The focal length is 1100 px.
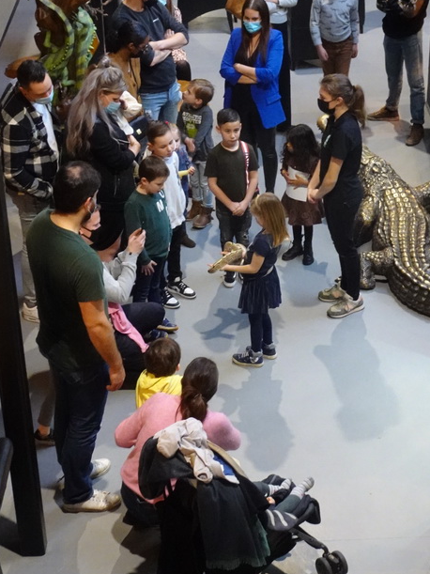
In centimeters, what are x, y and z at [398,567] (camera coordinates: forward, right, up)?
(470, 78, -120)

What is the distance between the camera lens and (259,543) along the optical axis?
419 centimetres

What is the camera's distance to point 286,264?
23.2ft

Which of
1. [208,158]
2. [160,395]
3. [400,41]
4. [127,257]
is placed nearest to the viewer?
[160,395]

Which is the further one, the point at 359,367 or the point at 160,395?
the point at 359,367

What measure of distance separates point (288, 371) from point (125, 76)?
6.82ft

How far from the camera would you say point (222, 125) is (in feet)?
20.0

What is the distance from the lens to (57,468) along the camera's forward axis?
208 inches

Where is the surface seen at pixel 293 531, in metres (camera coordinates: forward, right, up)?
(4.37, 0.31, -0.96)

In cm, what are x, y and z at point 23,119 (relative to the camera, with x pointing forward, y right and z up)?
(561, -97, 85)

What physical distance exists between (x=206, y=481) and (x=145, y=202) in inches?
78.3

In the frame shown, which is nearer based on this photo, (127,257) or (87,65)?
(127,257)

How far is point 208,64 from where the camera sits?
10.1m

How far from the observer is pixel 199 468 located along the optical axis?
13.0 ft

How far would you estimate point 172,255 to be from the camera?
6599 mm

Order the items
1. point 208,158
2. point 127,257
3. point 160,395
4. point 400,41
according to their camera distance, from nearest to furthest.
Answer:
point 160,395
point 127,257
point 208,158
point 400,41

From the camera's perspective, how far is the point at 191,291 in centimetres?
667

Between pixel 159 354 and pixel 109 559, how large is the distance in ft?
3.20

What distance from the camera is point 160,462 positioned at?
4025 mm

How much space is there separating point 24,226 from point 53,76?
1.13 meters

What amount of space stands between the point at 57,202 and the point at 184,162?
81.6 inches

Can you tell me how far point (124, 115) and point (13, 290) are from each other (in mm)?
2064

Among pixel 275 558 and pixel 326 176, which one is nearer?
pixel 275 558
